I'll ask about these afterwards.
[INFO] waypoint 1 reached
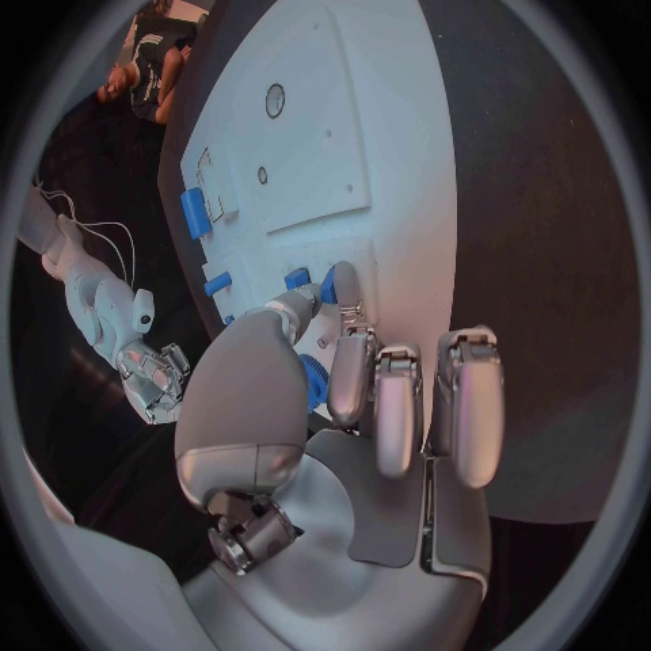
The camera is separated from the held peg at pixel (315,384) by 21.3 centimeters.
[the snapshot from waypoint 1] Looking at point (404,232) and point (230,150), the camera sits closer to point (404,232).
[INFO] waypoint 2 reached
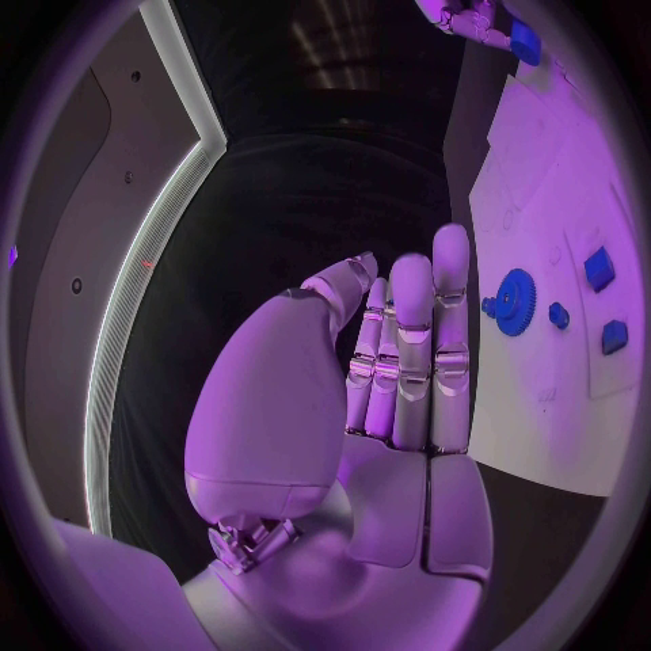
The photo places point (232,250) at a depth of 76.6 centimeters.
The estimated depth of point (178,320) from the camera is 73.6 centimeters.
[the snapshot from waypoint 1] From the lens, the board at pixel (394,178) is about 8.6 centimeters away.
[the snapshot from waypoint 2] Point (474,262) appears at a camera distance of 27.7 centimeters.
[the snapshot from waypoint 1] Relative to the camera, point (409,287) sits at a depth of 11.1 centimeters.
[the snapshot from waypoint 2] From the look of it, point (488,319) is 21.6 centimeters from the camera.
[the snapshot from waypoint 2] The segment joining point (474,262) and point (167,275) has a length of 137.3 centimeters.
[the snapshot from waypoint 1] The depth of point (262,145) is 11.8 centimeters.
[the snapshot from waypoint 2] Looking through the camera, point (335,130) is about 81.7 centimeters away.
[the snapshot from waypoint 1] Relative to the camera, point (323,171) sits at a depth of 10.3 centimeters.
